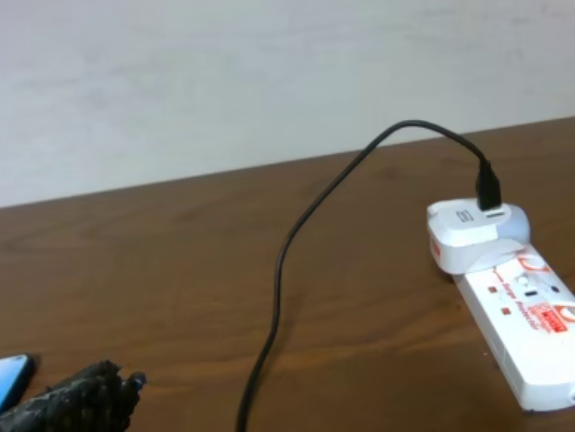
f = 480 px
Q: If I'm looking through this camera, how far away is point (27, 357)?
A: 0.377 m.
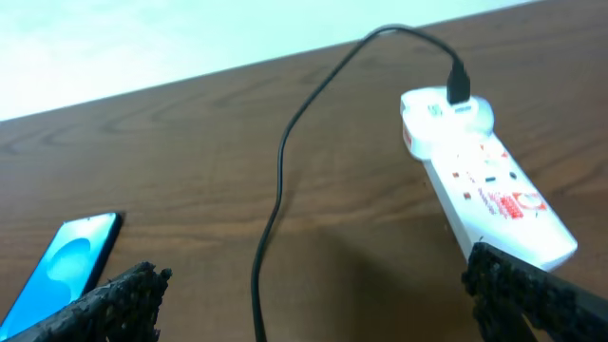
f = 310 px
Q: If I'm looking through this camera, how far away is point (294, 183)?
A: 0.318 m.
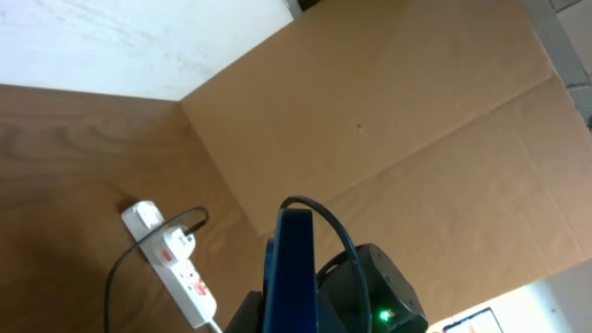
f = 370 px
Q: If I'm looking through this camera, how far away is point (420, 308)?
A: 0.257 m.
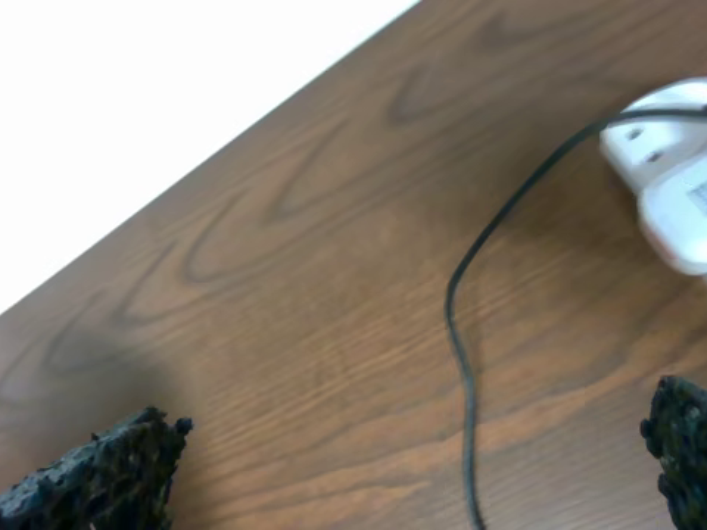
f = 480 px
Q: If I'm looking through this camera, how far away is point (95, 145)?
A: 0.432 m.
